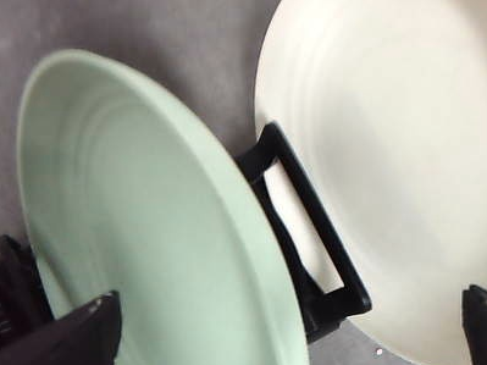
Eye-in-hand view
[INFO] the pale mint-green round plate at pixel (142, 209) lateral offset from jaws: Left: 2.6 inches
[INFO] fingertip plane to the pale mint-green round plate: 4.3 inches
